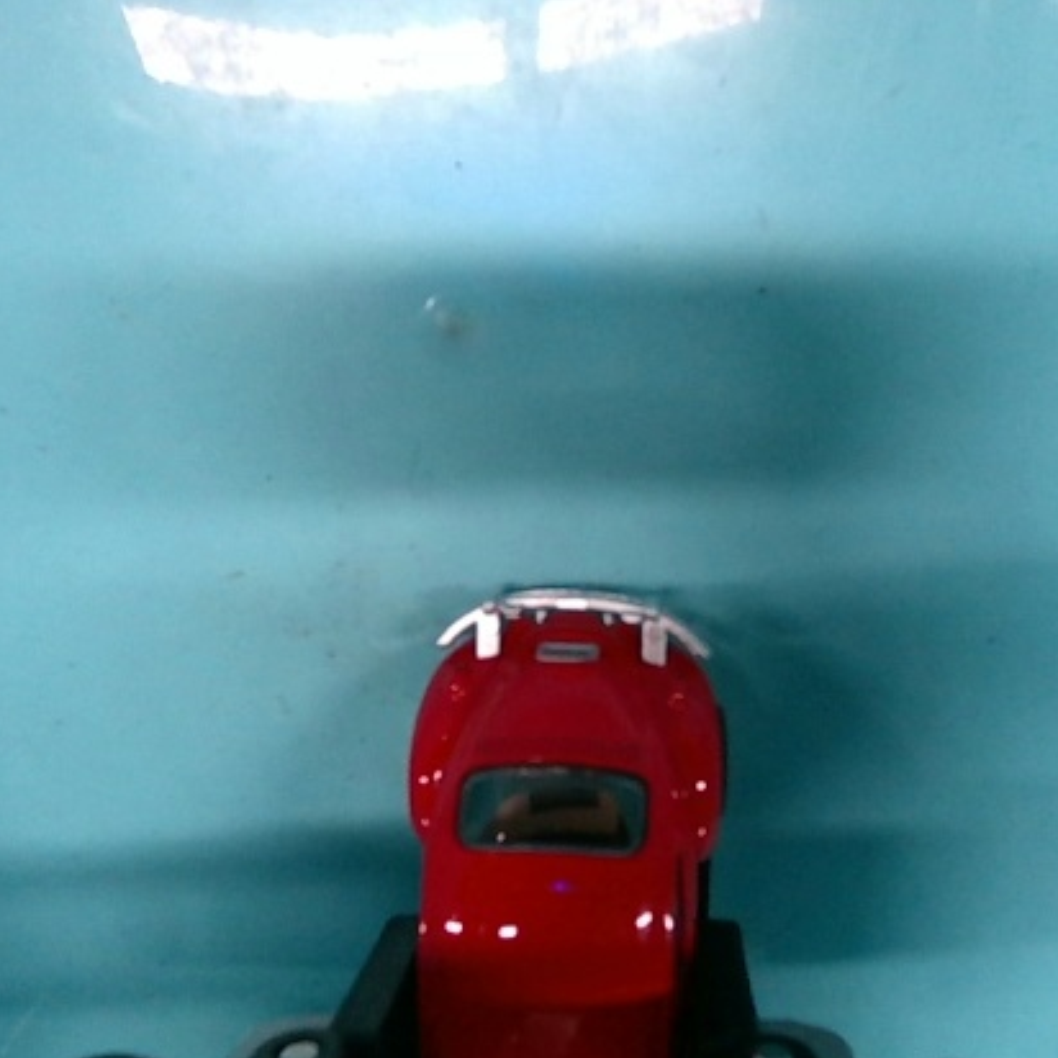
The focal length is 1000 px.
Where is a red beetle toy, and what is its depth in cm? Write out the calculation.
Pixel: (566, 756)
Edge pixels: (422, 909), (702, 909)
Size in the image = 702 - 422 = 280 px
Real size: about 3.7 cm
Depth = focal length * real size / size in the image = 1000 * 3.7 / 280 = 13.2 cm
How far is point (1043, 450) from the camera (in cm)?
14.7
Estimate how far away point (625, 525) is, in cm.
15.0
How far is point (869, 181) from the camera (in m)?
0.132
